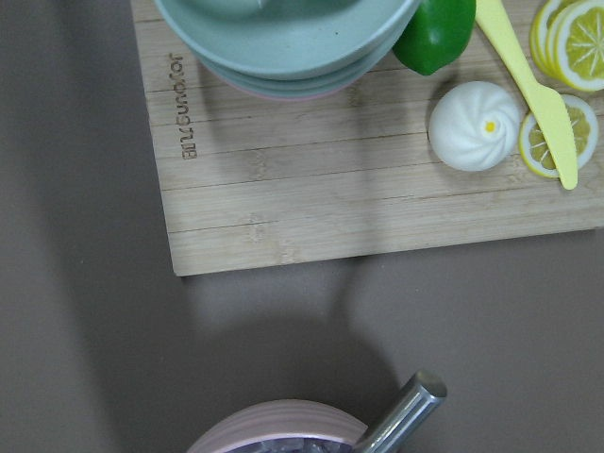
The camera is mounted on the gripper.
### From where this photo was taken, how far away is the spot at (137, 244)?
Around 32.7 cm.

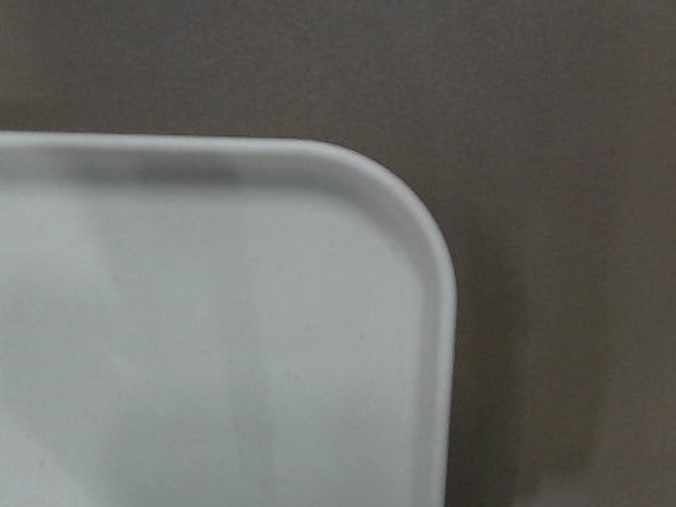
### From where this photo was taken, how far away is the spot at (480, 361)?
Around 15.4 cm.

